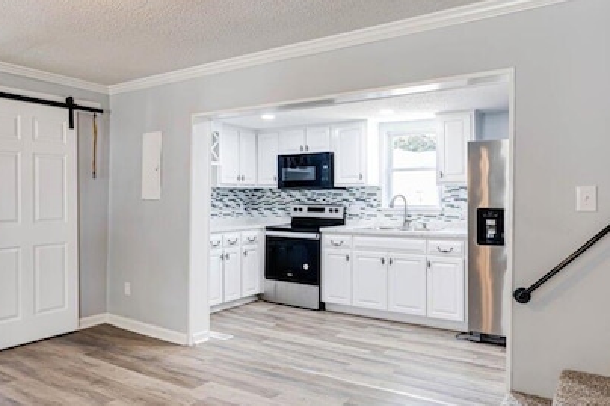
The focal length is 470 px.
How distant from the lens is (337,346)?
13.5 feet

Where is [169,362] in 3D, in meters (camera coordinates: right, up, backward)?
(-1.06, -1.25, -3.65)

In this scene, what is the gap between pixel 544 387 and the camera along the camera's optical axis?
2.57m

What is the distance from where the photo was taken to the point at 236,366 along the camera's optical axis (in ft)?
11.8

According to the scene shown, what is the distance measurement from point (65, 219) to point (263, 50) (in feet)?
8.01

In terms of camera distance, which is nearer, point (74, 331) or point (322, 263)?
point (74, 331)

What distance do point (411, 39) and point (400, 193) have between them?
304cm

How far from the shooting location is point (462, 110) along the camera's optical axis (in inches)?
203

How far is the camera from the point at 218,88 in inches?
155

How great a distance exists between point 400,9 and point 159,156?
2.54m

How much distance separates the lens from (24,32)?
312 centimetres

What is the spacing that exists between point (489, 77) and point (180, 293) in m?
3.00

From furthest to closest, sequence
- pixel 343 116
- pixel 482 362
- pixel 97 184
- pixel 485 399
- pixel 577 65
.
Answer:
pixel 343 116
pixel 97 184
pixel 482 362
pixel 485 399
pixel 577 65

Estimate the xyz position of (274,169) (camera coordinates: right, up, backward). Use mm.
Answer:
(-417, 442, -6262)

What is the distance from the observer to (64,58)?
372 cm

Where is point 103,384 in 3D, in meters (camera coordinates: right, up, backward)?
(-1.39, -1.25, -3.22)

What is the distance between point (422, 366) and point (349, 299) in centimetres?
158

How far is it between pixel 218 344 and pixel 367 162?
2.75 meters

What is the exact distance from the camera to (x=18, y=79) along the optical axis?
4.02 meters

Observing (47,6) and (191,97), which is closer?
(47,6)

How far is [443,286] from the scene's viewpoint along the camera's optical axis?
15.1 feet

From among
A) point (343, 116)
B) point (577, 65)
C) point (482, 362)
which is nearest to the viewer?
point (577, 65)

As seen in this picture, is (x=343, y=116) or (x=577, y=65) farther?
(x=343, y=116)
